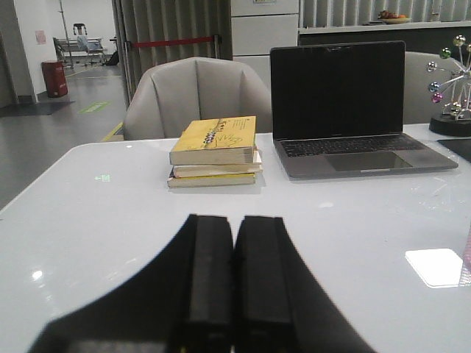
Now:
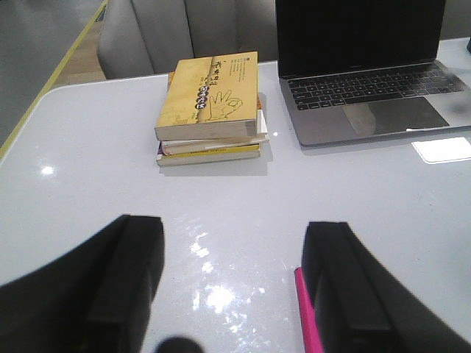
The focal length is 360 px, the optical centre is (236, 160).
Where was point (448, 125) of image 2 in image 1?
[412, 166]
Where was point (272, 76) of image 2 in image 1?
[268, 141]
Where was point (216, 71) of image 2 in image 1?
[222, 125]
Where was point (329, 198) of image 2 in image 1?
[312, 207]
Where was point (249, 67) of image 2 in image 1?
[248, 123]
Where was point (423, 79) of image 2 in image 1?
[391, 142]
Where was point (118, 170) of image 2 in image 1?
[133, 190]
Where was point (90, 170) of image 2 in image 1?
[109, 189]
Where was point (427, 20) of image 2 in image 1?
[391, 101]
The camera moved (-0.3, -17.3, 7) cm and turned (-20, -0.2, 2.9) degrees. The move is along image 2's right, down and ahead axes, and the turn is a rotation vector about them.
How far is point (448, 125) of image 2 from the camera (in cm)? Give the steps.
In image 1: (412, 166)
Lens distortion: small
Without the rotation = (412, 166) rotated by (20, 0.2, -2.9) degrees = (421, 26)
Disparity in y = 26 − 125 = -99 px
Pixels from centre = 26 − 160 = -134 px
Depth = (focal length × move down − pixels from centre × move ahead) ÷ disparity = (360 × (-17.3) − (-134) × 7) ÷ (-99) = (-6228 − (-938)) ÷ (-99) = -5290 ÷ (-99) = 53.4 cm
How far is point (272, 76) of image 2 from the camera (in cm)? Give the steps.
In image 1: (268, 141)
Lens distortion: small
Without the rotation = (268, 141) rotated by (20, 0.2, -2.9) degrees = (268, 5)
Disparity in y = 5 − 76 = -71 px
Pixels from centre = 5 − 160 = -155 px
Depth = (focal length × move down − pixels from centre × move ahead) ÷ disparity = (360 × (-17.3) − (-155) × 7) ÷ (-71) = (-6228 − (-1085)) ÷ (-71) = -5143 ÷ (-71) = 72.4 cm
